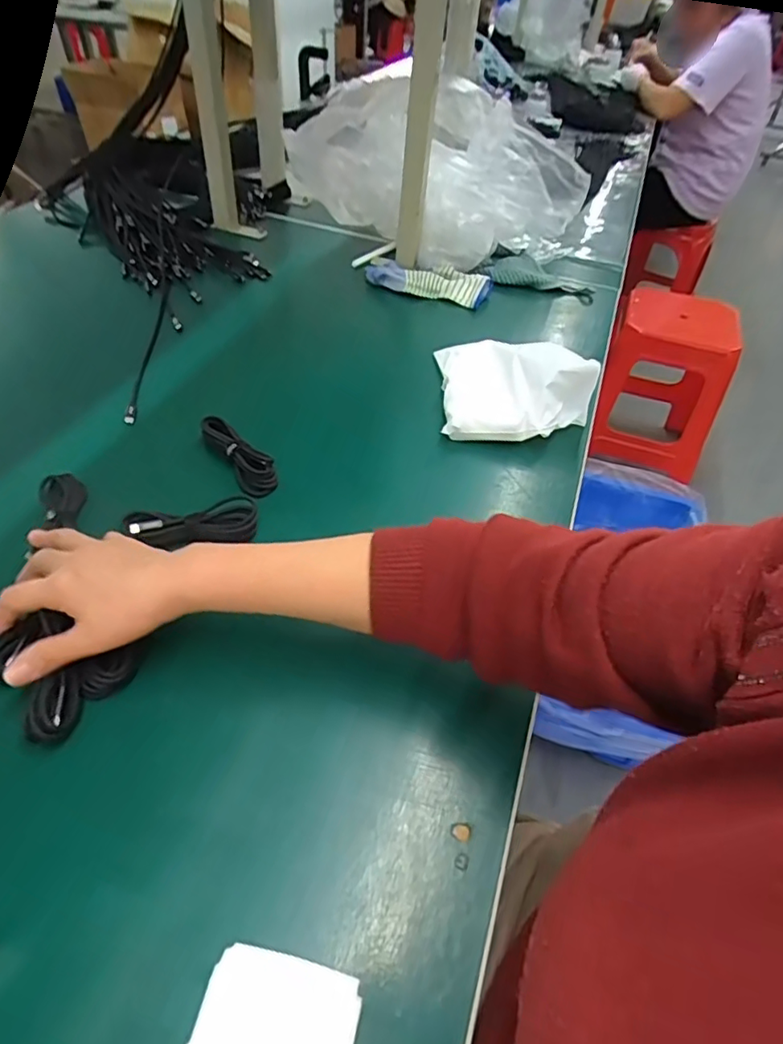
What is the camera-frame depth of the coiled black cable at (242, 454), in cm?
56.2
